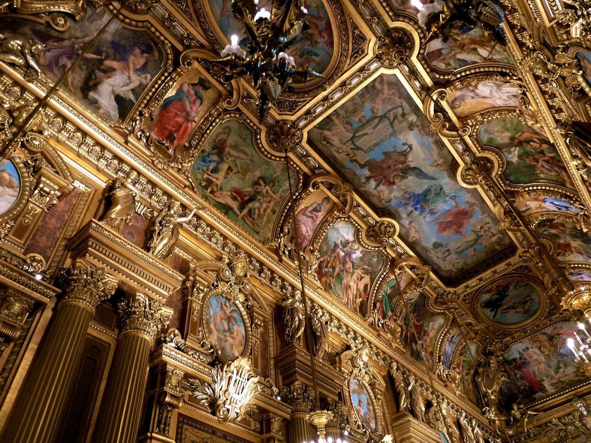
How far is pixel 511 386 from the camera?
53.4ft

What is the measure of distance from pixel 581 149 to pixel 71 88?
7712 mm

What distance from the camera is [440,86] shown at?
929cm

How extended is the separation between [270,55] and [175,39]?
2.10 m

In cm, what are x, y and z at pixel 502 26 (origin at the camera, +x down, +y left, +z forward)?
(-318, -337, 736)

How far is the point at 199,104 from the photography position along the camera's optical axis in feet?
27.7

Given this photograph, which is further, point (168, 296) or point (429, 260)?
point (429, 260)

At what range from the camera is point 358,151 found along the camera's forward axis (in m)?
10.4

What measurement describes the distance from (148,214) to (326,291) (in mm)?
4881

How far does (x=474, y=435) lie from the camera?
13445mm

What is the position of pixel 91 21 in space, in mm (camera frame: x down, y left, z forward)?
(-3040, 3103, 6887)

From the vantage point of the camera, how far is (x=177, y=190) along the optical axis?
7.62 meters

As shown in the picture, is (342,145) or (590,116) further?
(342,145)

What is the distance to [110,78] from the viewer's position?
721 cm

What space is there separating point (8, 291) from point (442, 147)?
886 centimetres

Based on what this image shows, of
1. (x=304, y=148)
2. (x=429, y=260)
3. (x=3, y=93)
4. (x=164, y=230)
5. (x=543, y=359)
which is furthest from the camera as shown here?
(x=543, y=359)

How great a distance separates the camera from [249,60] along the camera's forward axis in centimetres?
690

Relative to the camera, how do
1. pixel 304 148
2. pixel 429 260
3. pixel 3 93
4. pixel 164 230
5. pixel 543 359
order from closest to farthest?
1. pixel 3 93
2. pixel 164 230
3. pixel 304 148
4. pixel 429 260
5. pixel 543 359

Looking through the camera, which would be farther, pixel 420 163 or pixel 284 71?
pixel 420 163

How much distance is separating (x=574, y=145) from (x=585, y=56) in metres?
1.72

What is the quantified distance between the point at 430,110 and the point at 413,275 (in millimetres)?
5111

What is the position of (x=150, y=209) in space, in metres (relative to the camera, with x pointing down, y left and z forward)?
(-0.18, 2.26, 7.04)

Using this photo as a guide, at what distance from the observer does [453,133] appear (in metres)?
9.85
